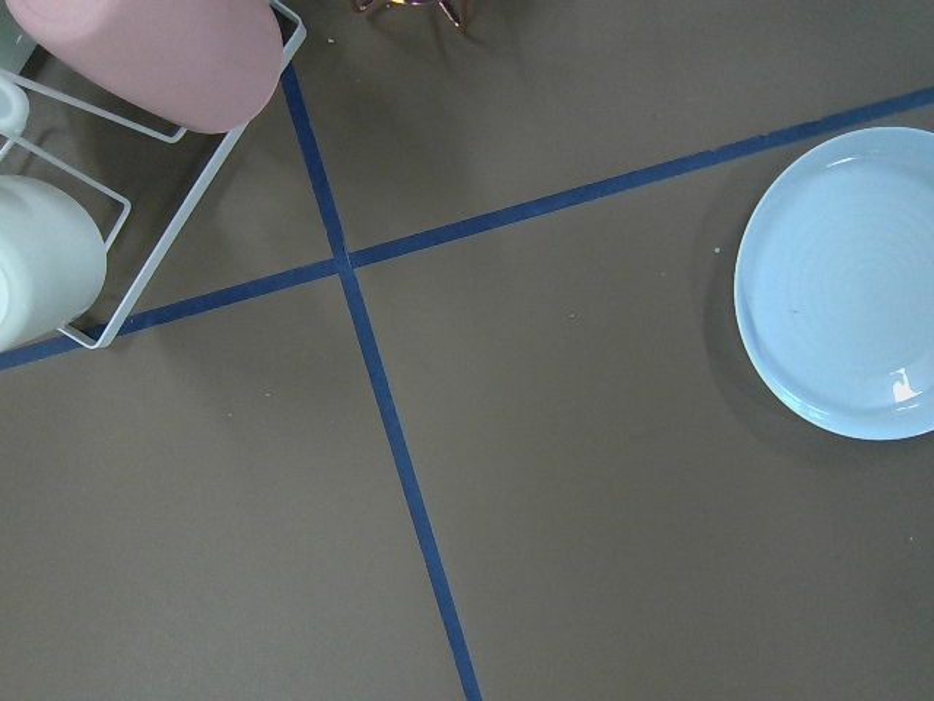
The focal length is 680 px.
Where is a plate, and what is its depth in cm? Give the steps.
Position in the image: (835, 263)
Edges: (834, 139), (834, 431)
Span in pixels = 431 - 139 = 292 px
Physical span ≈ 17.6 cm
Depth = focal length × physical span / span in pixels = 680 × 17.6 / 292 = 41.0 cm
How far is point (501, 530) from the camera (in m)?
0.42
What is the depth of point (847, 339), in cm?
42.1
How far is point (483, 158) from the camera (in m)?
0.41
